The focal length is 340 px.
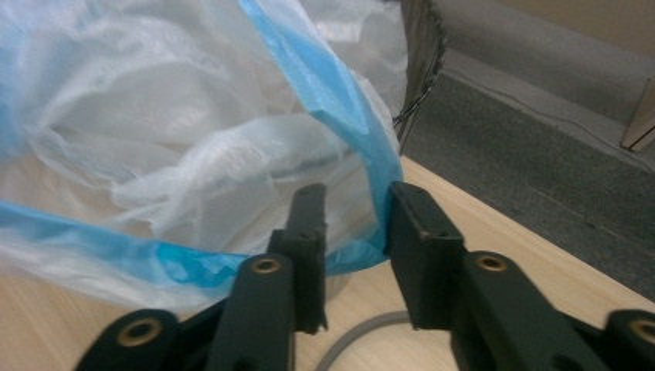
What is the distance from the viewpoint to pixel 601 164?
1.249m

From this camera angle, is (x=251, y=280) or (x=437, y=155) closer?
(x=251, y=280)

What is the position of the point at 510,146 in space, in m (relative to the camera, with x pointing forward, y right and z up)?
(1.291, 0.713, 0.159)

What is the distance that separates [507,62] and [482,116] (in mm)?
428

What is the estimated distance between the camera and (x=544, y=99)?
144.4cm

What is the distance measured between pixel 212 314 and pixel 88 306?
13.87 inches

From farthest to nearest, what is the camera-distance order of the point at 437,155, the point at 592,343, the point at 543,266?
the point at 437,155 > the point at 543,266 > the point at 592,343

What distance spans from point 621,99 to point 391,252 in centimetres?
190.2

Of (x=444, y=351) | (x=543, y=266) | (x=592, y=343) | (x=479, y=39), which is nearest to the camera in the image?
(x=592, y=343)

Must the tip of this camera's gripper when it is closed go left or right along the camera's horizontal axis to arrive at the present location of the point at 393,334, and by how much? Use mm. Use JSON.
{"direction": "right", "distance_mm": 55}

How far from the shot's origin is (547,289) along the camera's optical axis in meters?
0.348

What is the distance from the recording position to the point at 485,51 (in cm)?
162.8

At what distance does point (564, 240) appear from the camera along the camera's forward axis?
107.3 centimetres

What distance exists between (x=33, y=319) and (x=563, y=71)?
1.978m

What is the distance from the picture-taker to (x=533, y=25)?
5.807ft

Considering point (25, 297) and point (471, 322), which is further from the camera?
point (25, 297)

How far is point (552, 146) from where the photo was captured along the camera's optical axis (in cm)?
129.6

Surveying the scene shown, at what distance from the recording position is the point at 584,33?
1.159m

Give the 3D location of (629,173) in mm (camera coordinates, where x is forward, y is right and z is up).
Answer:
(1226, 1118, 49)

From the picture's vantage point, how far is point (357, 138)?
0.097m

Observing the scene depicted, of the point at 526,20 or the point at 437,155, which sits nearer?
the point at 437,155

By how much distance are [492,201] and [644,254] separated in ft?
1.556

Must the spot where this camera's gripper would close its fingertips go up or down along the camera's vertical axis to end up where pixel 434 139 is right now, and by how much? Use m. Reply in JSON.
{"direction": "up", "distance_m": 0.191}

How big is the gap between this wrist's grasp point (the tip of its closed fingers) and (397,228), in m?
0.022

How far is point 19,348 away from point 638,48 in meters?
1.641

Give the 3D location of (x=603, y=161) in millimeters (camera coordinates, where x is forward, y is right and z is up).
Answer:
(1255, 1046, 97)

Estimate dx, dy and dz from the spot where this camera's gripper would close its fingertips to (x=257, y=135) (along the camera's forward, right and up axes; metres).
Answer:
(0.053, -0.043, 0.034)
